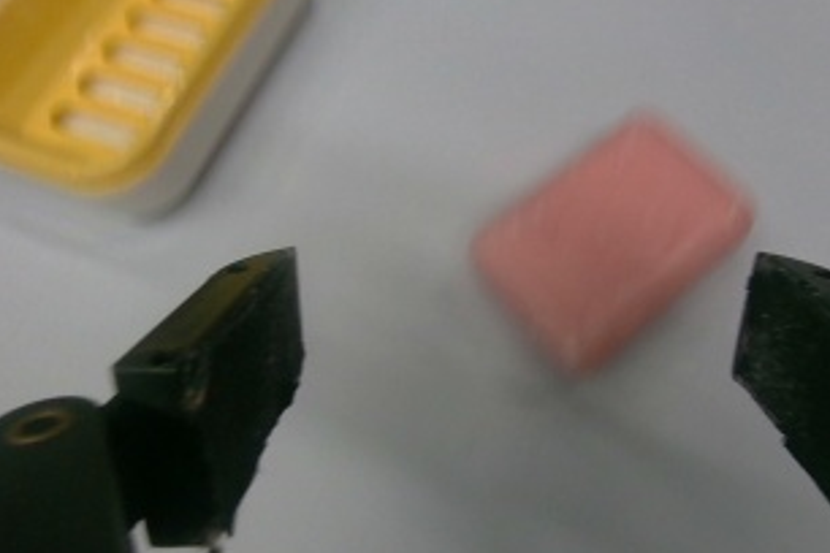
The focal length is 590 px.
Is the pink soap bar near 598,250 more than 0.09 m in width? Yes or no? no
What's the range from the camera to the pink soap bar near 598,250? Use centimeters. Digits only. 17.0
